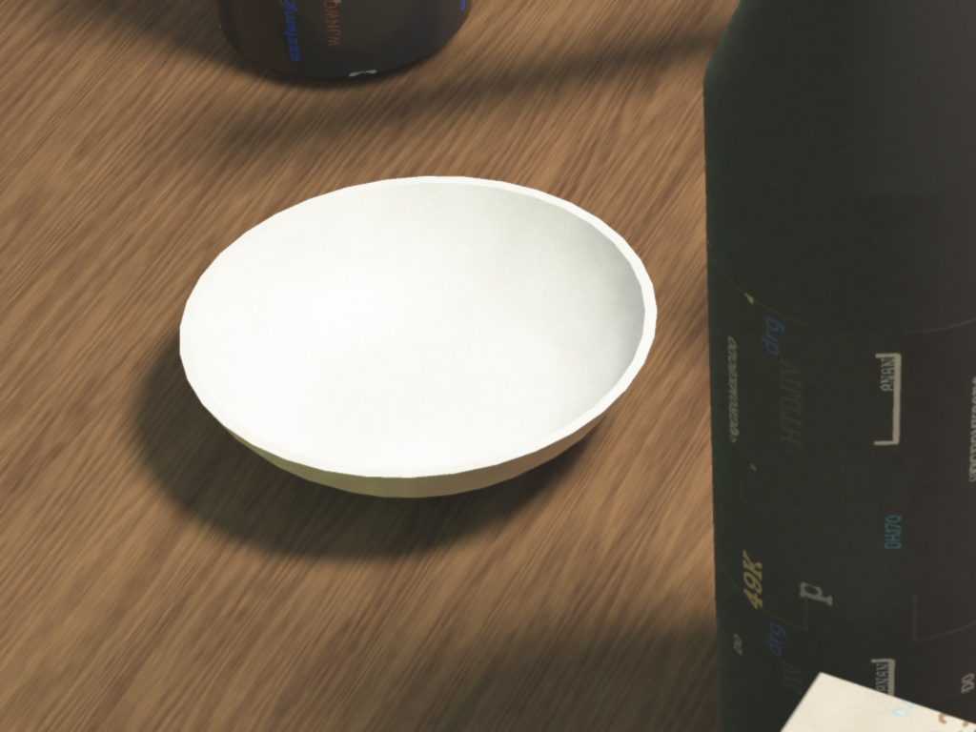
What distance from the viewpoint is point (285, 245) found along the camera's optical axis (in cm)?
96.8

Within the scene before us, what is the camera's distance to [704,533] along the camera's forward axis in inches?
35.62

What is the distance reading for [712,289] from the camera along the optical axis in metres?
0.76

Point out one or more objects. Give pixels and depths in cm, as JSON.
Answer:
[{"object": "bowl", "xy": [418, 334], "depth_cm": 96.8}]

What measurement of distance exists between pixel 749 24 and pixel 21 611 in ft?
0.93

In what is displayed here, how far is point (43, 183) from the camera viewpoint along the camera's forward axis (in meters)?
1.04

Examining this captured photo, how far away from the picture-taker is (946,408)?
2.433 ft

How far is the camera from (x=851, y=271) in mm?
718

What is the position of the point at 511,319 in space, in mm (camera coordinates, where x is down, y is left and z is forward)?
(-13, -6, 967)

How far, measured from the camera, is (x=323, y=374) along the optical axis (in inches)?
37.68

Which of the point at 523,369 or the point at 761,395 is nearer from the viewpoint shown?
the point at 761,395

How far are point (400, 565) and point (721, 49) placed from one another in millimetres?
220

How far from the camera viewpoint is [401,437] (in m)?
0.94

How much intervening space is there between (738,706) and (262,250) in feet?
0.71

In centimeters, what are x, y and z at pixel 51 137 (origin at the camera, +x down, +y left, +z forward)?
(-6.9, 13.1, 105.7)

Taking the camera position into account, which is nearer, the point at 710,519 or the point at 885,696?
the point at 885,696

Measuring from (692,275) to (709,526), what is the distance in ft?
0.34

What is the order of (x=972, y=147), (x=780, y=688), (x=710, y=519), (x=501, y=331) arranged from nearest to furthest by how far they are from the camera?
(x=972, y=147) < (x=780, y=688) < (x=710, y=519) < (x=501, y=331)
